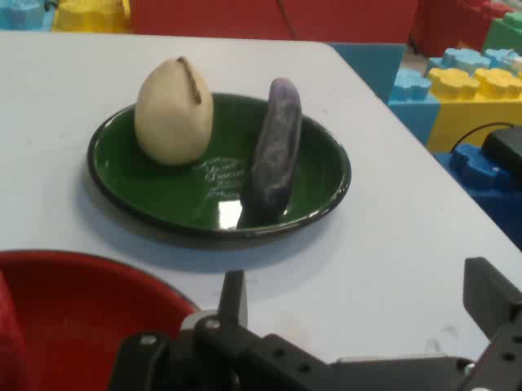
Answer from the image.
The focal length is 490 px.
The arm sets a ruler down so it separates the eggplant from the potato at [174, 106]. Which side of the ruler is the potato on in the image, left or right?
left

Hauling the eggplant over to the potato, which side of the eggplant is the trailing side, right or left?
right

